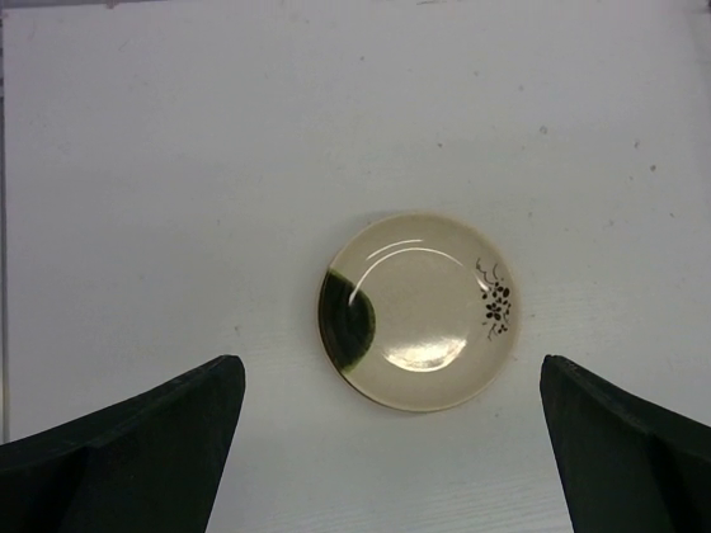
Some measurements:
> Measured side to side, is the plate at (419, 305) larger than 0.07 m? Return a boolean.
True
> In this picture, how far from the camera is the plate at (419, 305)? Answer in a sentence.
In camera coordinates, the plate at (419, 305) has a depth of 15.4 in.
